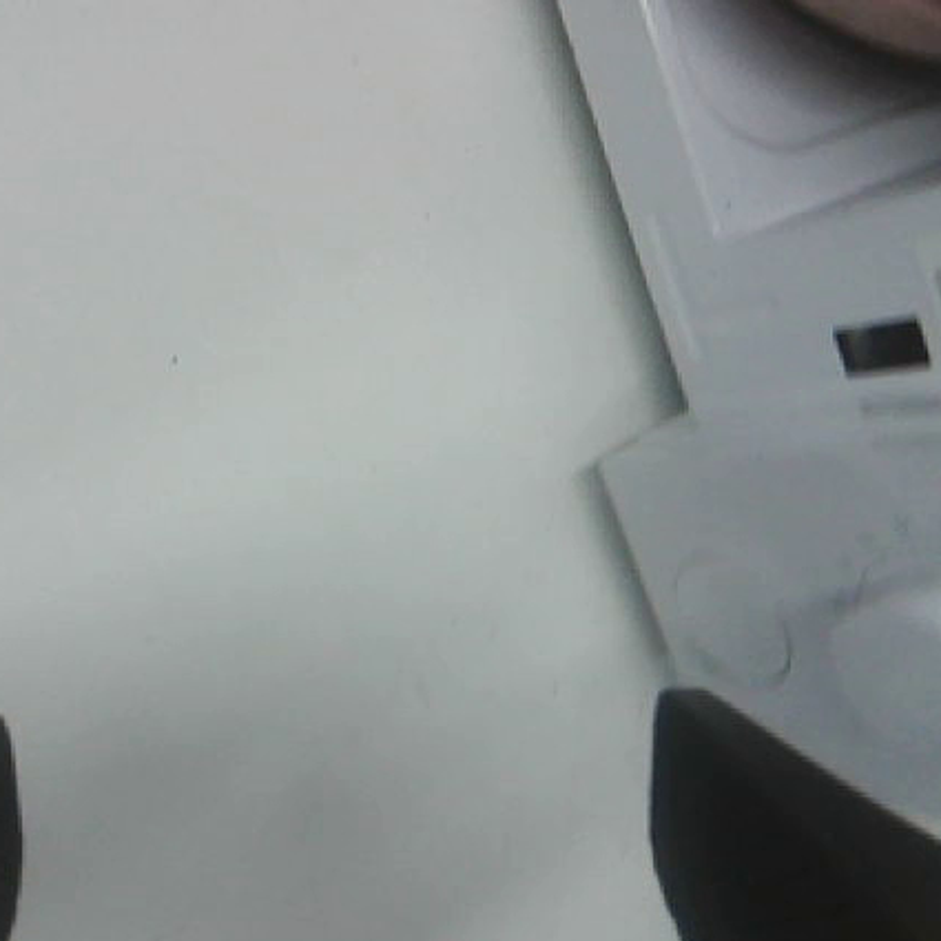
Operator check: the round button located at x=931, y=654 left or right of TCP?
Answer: right
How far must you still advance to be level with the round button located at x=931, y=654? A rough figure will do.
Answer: 3 in
